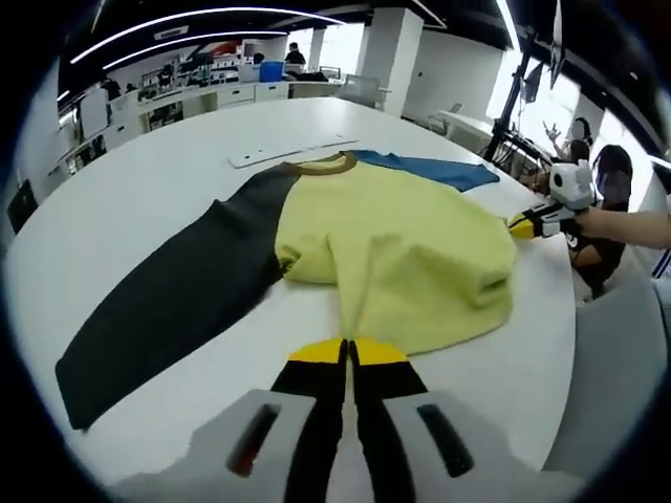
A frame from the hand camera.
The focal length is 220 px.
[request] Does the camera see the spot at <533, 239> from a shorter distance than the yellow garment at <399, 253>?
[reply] no
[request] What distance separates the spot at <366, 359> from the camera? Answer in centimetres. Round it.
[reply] 9 centimetres
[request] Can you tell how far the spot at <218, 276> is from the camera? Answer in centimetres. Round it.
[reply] 17 centimetres
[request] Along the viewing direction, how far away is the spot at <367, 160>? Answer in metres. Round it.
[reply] 0.37 metres
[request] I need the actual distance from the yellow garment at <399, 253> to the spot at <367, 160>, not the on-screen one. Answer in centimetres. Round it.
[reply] 24 centimetres
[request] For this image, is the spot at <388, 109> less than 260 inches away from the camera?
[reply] yes
